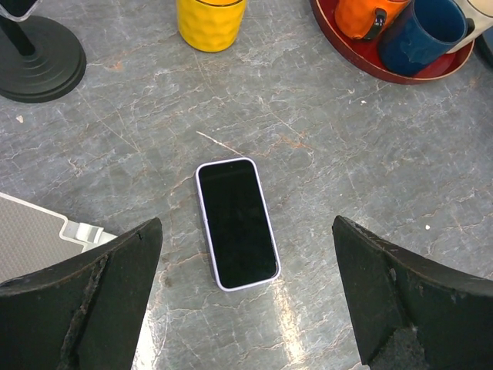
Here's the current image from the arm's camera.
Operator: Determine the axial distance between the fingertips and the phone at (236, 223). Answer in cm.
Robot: Estimated 11.1 cm.
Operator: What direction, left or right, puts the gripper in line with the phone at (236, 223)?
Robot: It's left for the phone at (236, 223).
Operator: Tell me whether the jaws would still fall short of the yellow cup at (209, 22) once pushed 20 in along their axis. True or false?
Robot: false
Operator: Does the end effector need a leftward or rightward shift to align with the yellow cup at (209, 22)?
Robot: Confirmed: left.
